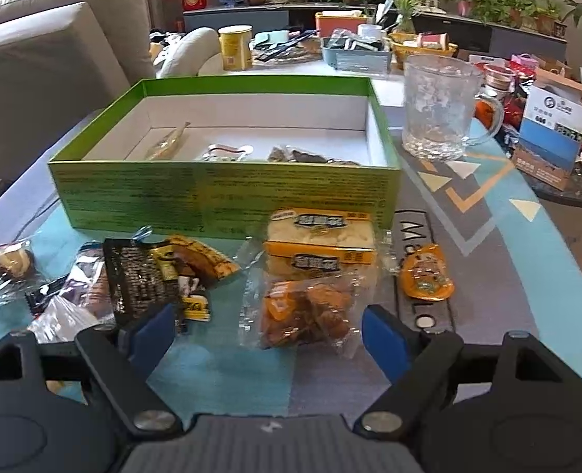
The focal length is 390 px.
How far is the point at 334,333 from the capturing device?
0.674 feet

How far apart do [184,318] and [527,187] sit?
0.35 meters

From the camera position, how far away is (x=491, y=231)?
301 mm

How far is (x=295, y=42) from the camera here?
99.8 centimetres

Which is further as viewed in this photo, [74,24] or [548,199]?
[548,199]

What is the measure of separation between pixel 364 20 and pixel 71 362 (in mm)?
1293

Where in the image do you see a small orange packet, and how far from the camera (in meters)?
(426, 274), 0.244 meters

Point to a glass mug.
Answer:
(442,110)

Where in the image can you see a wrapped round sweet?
[9, 266]

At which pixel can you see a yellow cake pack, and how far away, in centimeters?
(319, 245), 23.9 centimeters

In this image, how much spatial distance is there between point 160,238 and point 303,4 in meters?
2.25

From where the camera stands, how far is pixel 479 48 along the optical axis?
212.9 centimetres

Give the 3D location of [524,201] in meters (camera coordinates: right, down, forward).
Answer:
(0.231, -0.031, 0.331)

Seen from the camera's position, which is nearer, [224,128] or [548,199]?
[224,128]

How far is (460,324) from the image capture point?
9.05 inches

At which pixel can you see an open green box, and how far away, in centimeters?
(223,193), 26.9 centimeters

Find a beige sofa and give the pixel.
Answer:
(20, 68)

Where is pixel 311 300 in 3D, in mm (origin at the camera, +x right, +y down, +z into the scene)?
(12, 35, 211)

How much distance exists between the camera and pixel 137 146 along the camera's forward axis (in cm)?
41.9

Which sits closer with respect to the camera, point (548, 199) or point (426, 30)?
point (548, 199)

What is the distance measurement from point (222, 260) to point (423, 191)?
0.20m

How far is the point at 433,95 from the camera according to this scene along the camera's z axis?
34.5 cm

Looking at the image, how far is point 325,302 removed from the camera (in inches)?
8.24
